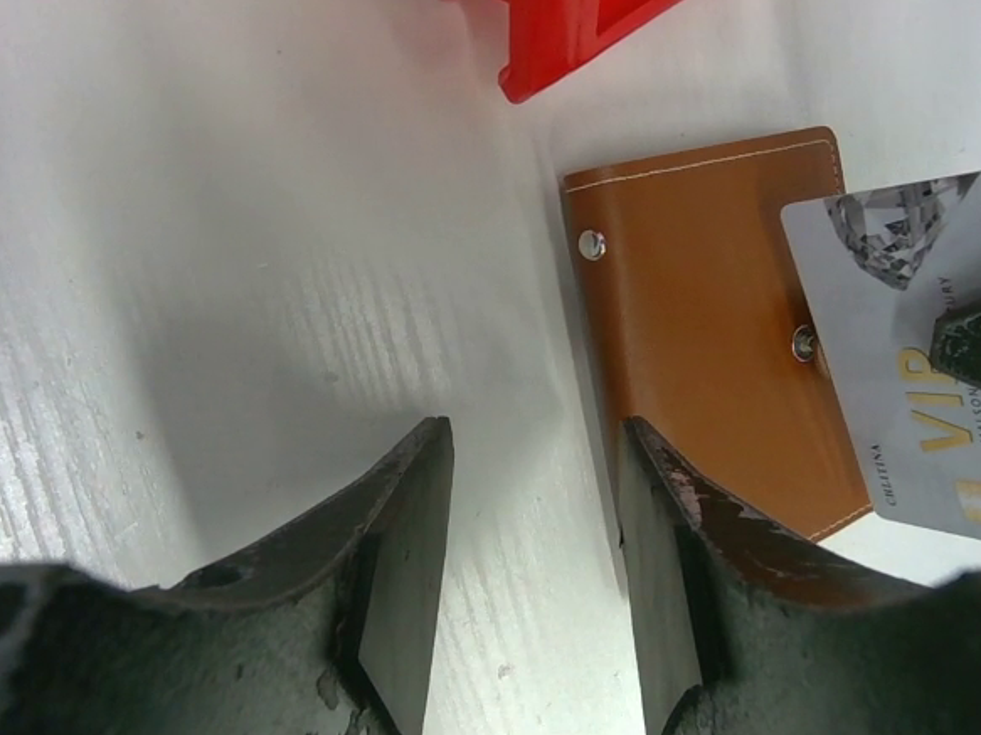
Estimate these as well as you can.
Question: If a line-scan sensor read this frame column by column starting from the right edge, which would it capture first, the silvery credit card at <980, 473> or the wallet at <697, 310>?
Answer: The silvery credit card.

Question: Of the gripper's left or right sides in the wrist camera view, which one has the silvery credit card at <980, 473>?
Answer: Right.

Question: Using the usual image convention with the origin at the top-left corner, which has a greater row index: the wallet at <697, 310> or the silvery credit card at <980, 473>?
Answer: The silvery credit card.

